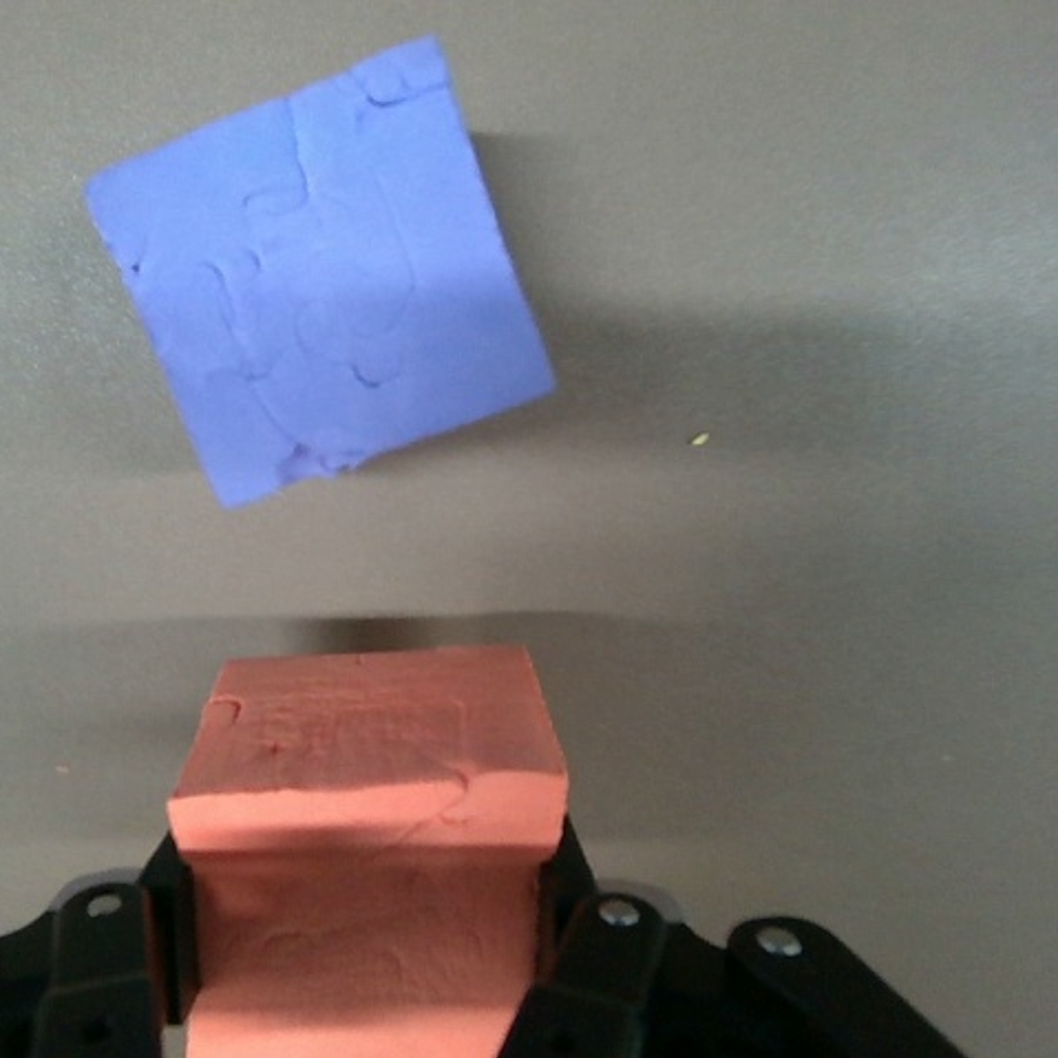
In this image, the depth of the orange block at (365, 807) is roughly 12.9 centimeters.
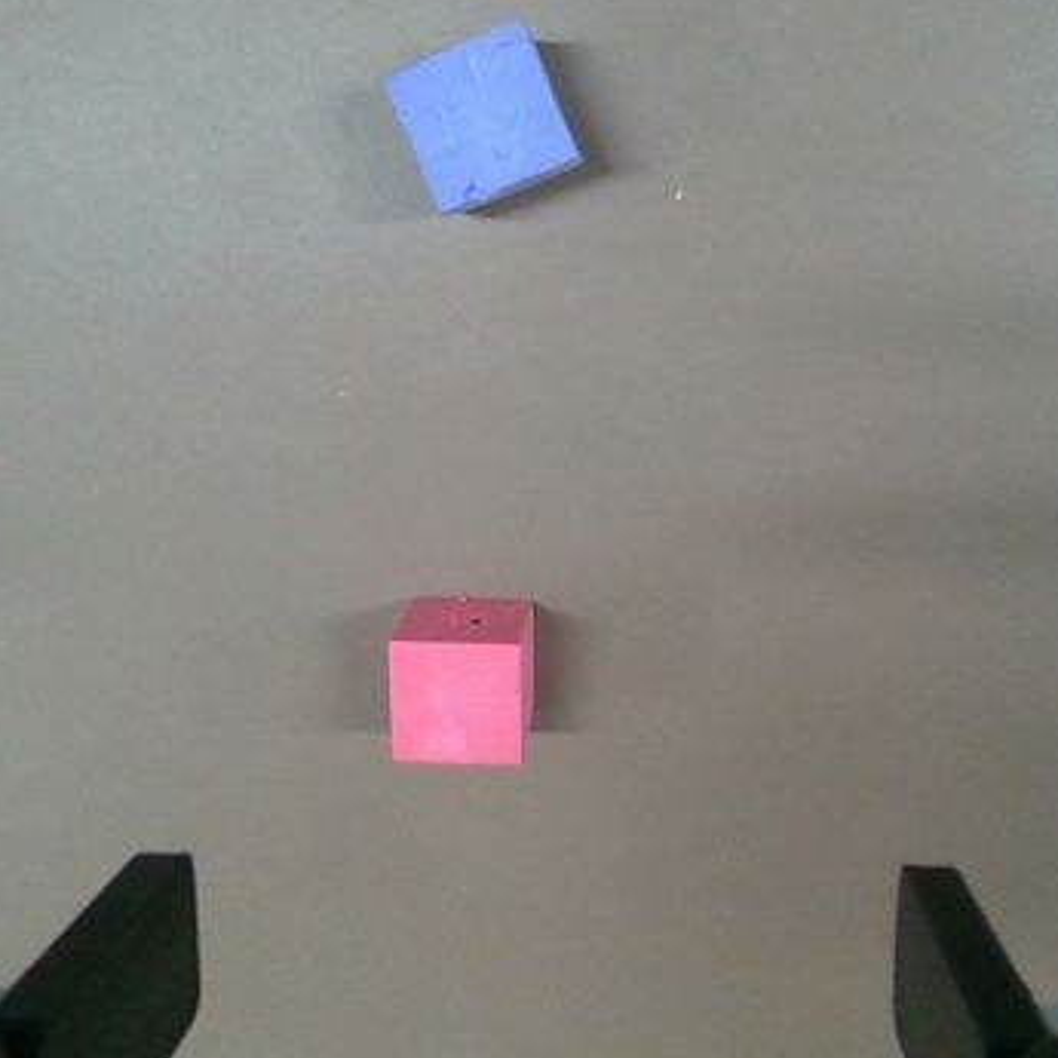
In this image, the depth of the purple-blue cube at (479, 115) is roughly 47.9 centimeters.
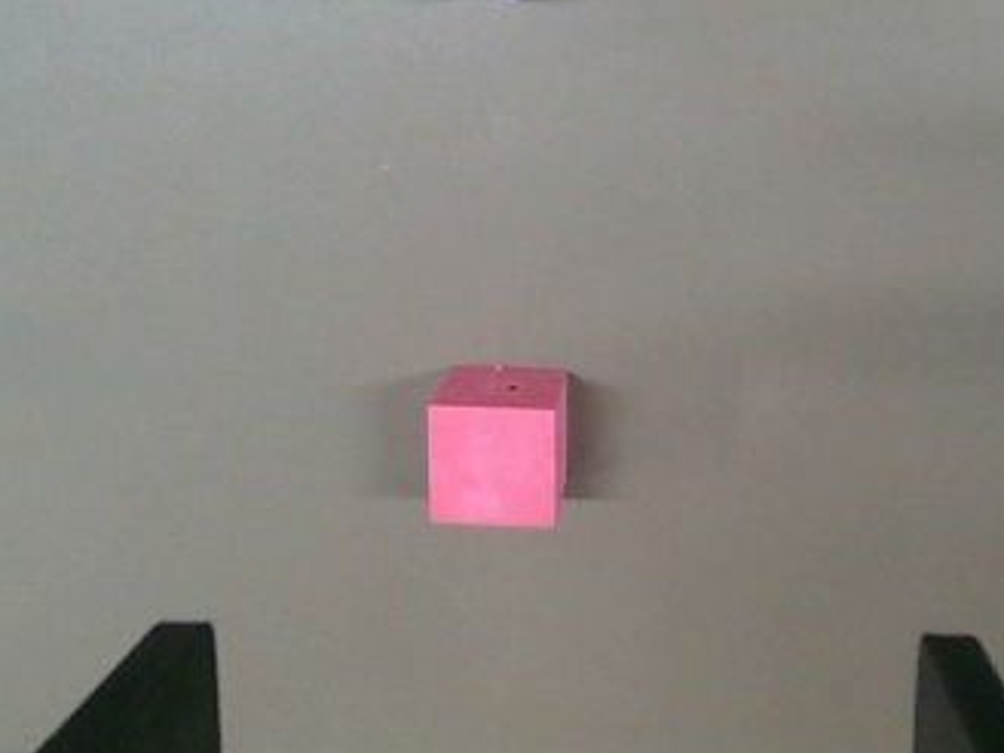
In this image, the depth of the red-pink cube at (494, 414) is roughly 54.6 centimeters.
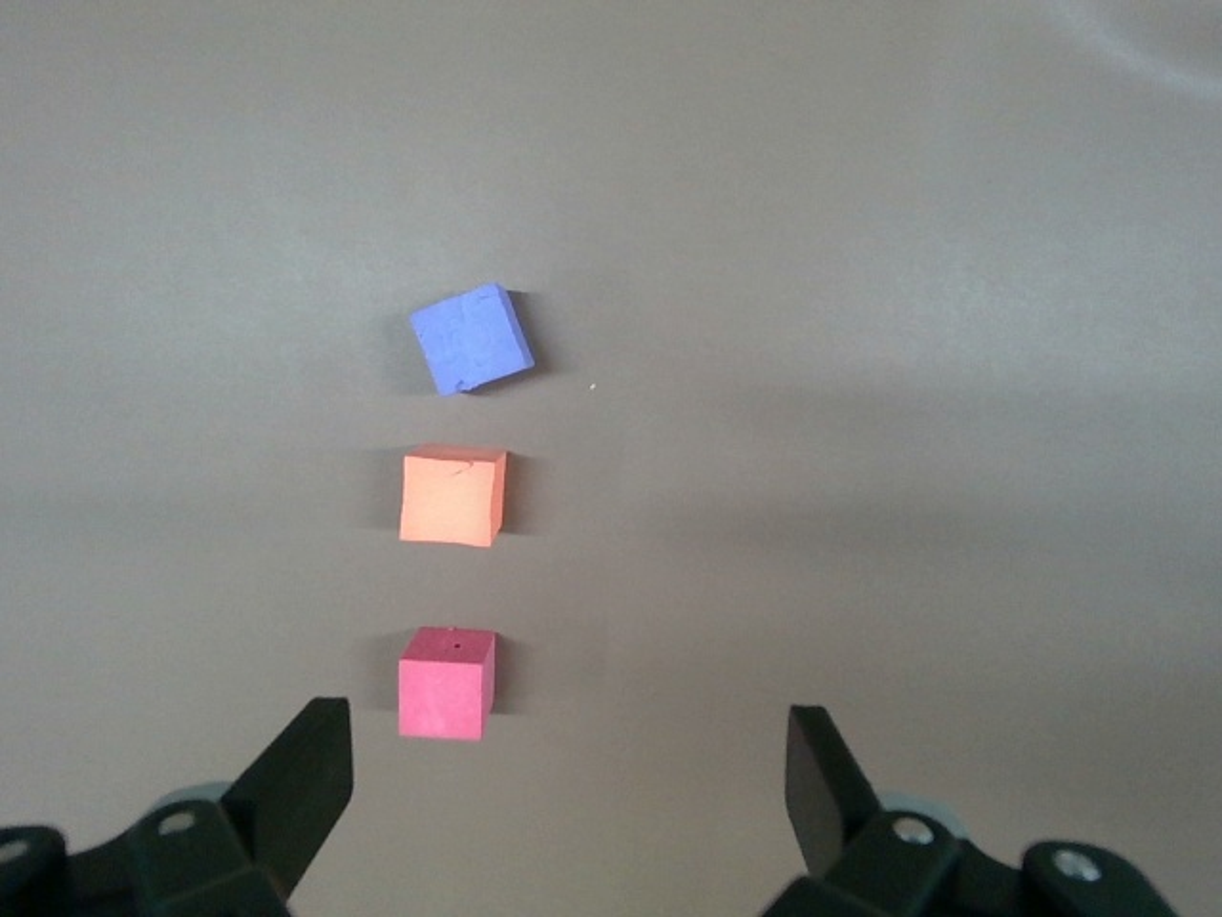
In this image, the depth of the orange block at (451, 482) is roughly 49.9 centimeters.
